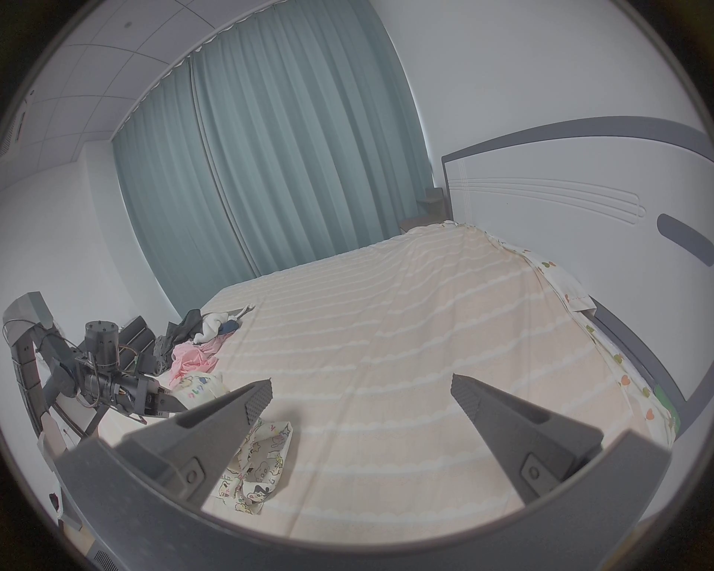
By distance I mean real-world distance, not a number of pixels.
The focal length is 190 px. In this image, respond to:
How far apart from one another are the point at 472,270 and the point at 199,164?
7.144 ft

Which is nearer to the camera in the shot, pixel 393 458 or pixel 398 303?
pixel 393 458

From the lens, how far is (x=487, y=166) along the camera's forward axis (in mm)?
633

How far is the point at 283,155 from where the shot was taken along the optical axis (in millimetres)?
1286

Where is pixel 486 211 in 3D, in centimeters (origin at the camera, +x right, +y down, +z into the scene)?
(59.7, -33.9, 74.9)

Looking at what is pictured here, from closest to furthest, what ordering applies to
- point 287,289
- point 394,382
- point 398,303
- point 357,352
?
1. point 394,382
2. point 357,352
3. point 398,303
4. point 287,289

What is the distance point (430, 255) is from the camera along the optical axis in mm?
662

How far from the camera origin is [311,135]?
3.980 feet

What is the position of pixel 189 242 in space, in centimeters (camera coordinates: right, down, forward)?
(-174.1, -45.0, 157.9)

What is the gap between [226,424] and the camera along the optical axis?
0.171ft

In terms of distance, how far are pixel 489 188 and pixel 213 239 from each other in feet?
7.11

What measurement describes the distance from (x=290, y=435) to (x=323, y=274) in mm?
856

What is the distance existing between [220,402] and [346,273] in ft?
3.05

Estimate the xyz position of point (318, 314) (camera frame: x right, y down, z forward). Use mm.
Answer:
(-140, 108, 701)

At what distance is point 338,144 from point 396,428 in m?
1.65

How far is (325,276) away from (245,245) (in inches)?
43.29

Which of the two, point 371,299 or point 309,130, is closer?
point 371,299

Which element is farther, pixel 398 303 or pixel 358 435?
pixel 398 303

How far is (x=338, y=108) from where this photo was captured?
1.12 m

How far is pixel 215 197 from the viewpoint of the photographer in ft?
4.62

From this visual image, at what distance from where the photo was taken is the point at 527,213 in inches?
19.39

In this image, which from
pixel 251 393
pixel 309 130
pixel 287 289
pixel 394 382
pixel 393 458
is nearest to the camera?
pixel 251 393

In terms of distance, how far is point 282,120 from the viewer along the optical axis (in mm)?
1147
